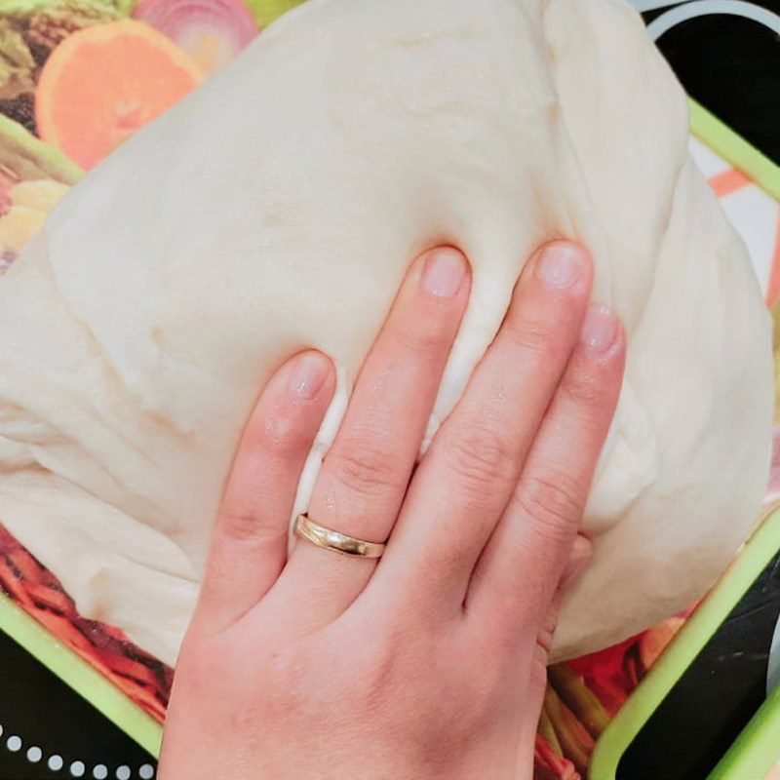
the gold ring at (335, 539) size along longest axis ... 1.9 centimeters
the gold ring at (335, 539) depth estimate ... 26.4 centimeters
